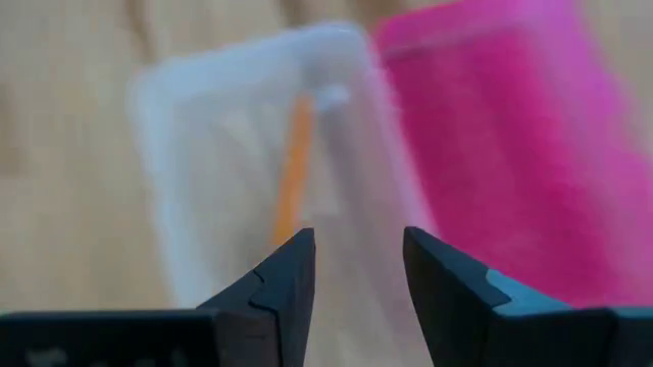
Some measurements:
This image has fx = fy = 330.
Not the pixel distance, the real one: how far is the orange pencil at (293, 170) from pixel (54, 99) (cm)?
Somewhere around 16.1 cm.

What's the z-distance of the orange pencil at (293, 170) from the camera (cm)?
21.6 cm, roughly.

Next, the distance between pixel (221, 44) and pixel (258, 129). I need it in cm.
It's about 6.7 cm.

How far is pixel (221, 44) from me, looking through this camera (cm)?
Looks like 22.8 cm.

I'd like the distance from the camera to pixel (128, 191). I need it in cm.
I'd say 20.6 cm.

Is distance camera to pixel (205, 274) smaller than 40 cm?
yes

